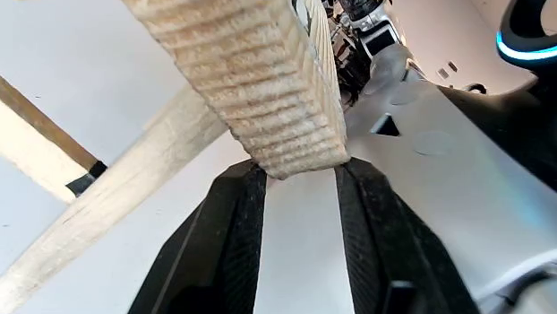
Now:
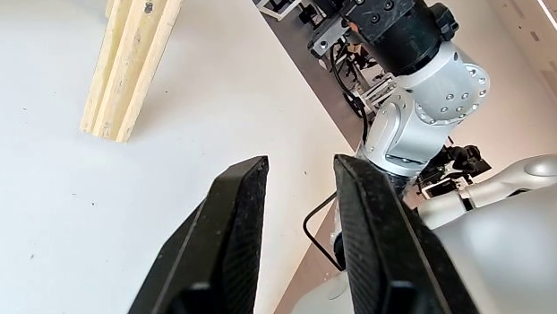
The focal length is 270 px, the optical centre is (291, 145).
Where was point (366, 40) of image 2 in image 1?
moved
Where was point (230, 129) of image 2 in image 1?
[130, 113]
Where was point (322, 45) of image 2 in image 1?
moved
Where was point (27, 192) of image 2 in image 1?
out of view
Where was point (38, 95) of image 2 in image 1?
out of view
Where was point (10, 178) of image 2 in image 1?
out of view
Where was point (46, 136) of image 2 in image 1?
out of view
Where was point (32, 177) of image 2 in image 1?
out of view
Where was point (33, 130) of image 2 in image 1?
out of view
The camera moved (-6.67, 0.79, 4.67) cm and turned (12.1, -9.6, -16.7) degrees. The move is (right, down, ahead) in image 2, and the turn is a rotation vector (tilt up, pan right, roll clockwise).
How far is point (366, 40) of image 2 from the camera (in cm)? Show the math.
In image 1: it moved, so can't triangulate
Depth ≈ 20.9 cm
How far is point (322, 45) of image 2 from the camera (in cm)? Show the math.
In image 1: it moved, so can't triangulate
Depth ≈ 21.1 cm
